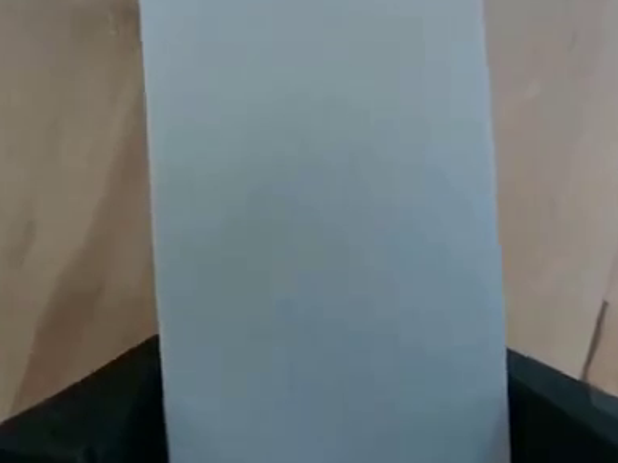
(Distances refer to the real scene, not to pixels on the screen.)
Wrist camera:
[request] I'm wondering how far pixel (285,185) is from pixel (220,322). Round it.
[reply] 0.02 metres.
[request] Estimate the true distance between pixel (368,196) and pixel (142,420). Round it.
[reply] 0.05 metres.
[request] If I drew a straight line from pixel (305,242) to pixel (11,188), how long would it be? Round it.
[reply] 0.08 metres.
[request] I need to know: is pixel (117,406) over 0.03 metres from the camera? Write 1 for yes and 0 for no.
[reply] 1
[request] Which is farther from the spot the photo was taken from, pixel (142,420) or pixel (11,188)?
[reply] Pixel (11,188).
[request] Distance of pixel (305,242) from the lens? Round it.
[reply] 0.08 metres.
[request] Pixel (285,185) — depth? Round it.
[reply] 0.08 metres.
